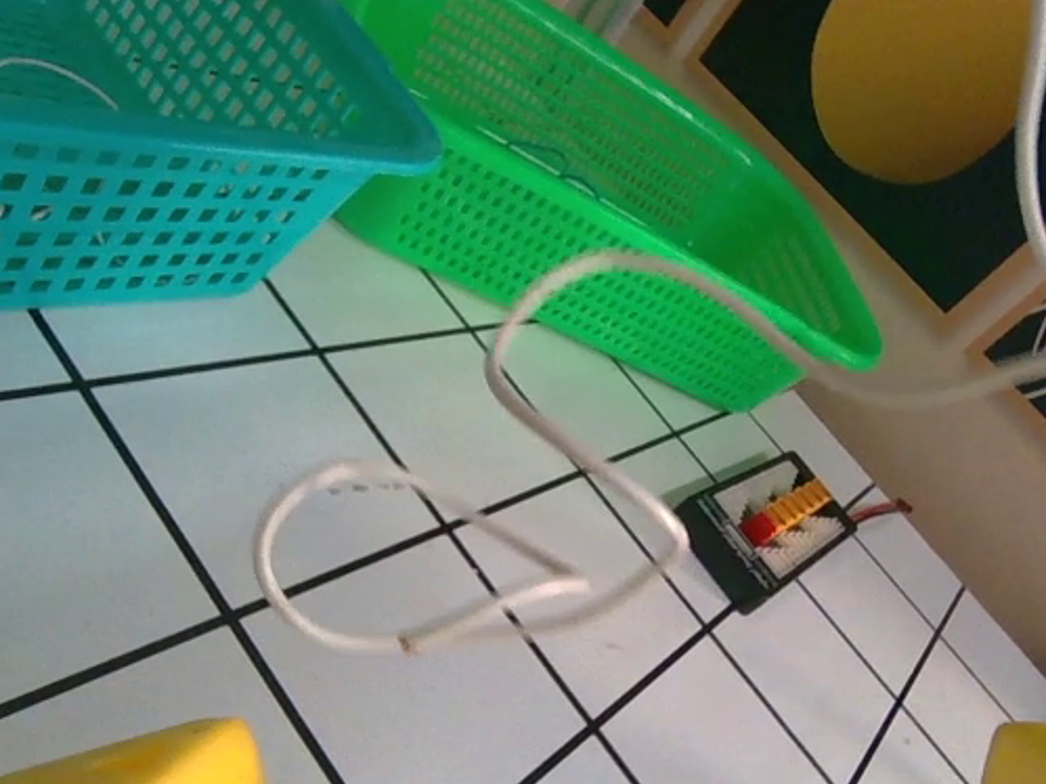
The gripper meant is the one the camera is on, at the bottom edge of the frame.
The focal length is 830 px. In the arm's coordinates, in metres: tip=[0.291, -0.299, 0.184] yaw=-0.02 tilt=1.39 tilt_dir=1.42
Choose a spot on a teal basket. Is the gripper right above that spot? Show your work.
Teal basket: pixel (260, 110)
Going straight down, the gripper lands: below the image
Gap right in the image ≈ -0.111 m
Gap up in the image ≈ 0.319 m
Image right, in the arm's axes = (cos(yaw), sin(yaw)) = (cos(-0.02), sin(-0.02)) = (1.000, -0.020)
Image up, in the arm's axes = (-sin(yaw), cos(yaw)) = (0.020, 1.000)
Move = gap right × image right + gap up × image up = -0.111 × (1.000, -0.020) + 0.319 × (0.020, 1.000) = (-0.105, 0.321) m
Goal = tip + move = (0.291, -0.299) + (-0.105, 0.321) = (0.186, 0.022) m
Distance to move = √((-0.105)² + 0.321²) = 0.338 m
Lined up (within 0.02 m)? 0.338 ≥ 0.02, so no
